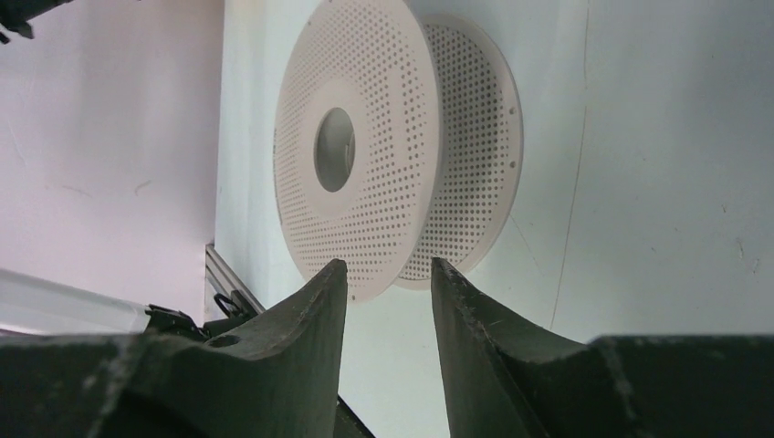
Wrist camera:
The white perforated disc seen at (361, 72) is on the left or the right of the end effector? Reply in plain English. Should be left.
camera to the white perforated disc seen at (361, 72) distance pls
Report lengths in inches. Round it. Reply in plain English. It's 9 inches away.
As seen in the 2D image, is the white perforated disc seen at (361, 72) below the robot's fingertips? No.
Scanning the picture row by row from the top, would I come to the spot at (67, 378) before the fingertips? No.
